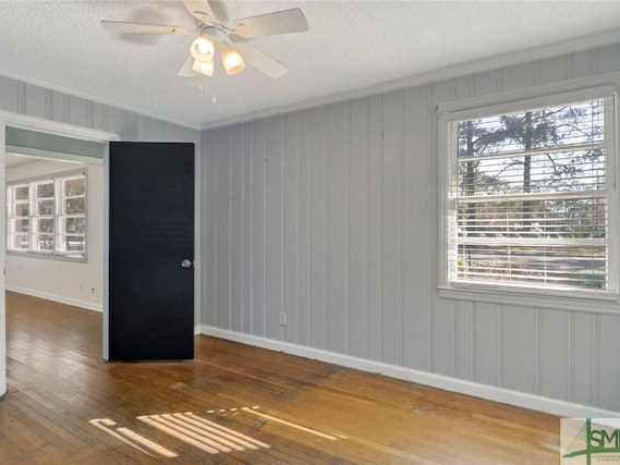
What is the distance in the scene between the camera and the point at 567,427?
90.4 inches

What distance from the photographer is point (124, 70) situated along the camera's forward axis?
9.57 ft

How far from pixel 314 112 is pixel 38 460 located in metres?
3.19

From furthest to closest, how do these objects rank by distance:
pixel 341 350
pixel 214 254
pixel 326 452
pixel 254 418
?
pixel 214 254 > pixel 341 350 > pixel 254 418 > pixel 326 452

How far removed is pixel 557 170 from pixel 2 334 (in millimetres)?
4228

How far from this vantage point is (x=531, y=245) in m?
2.55

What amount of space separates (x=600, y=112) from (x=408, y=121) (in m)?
1.29

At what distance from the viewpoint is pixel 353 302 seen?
335 centimetres

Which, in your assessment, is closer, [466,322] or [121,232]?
[466,322]

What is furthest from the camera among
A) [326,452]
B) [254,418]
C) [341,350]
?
[341,350]

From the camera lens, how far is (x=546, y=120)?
8.21 feet

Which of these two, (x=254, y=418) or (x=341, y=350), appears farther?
(x=341, y=350)

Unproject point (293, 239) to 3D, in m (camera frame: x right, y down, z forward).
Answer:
(-0.16, 0.07, 3.70)

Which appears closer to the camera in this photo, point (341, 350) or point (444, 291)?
point (444, 291)

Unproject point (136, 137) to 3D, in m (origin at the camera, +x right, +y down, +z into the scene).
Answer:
(-1.78, -0.97, 3.90)

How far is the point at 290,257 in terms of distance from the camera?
373cm

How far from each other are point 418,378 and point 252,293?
6.20 feet

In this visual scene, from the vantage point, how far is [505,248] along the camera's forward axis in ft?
8.73

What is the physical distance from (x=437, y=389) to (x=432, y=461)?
949mm

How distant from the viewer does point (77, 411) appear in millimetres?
2596

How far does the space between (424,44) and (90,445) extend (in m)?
3.20

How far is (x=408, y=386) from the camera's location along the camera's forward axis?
9.66 ft

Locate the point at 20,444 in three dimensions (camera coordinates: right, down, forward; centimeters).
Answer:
(-167, 123, 221)
